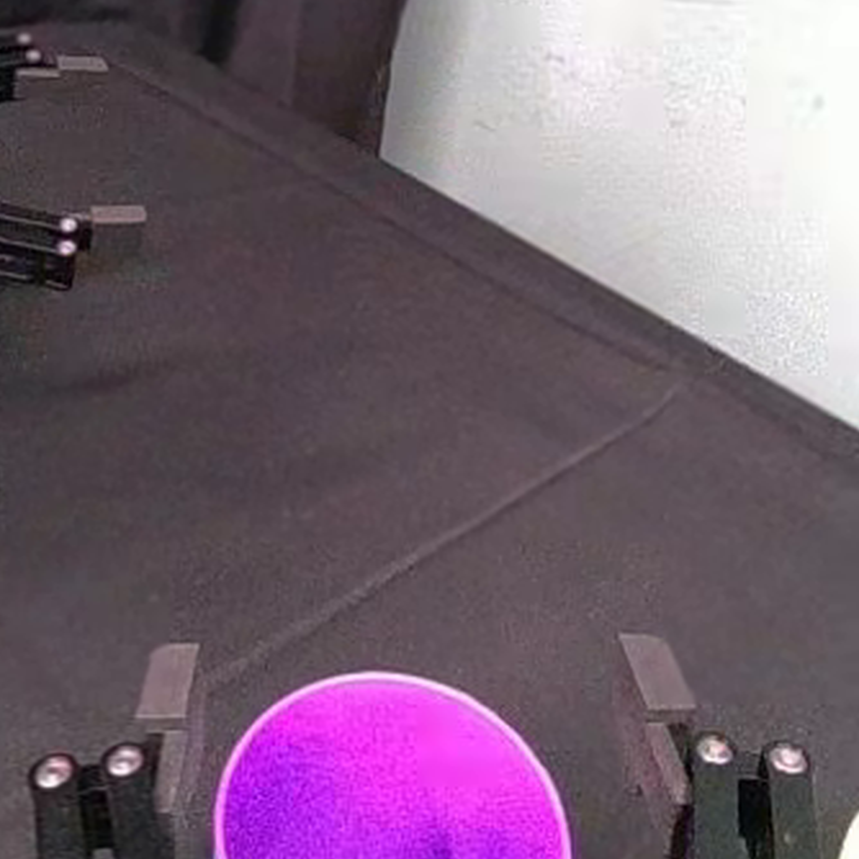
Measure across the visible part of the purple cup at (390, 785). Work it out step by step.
True size ≈ 6.2 cm
Endpoints: (216, 799), (546, 773)
Apparent size = √((546 − 216)² + (799 − 773)²) = 331 px
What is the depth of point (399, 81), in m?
0.993
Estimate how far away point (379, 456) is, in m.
0.405
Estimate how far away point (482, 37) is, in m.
0.893
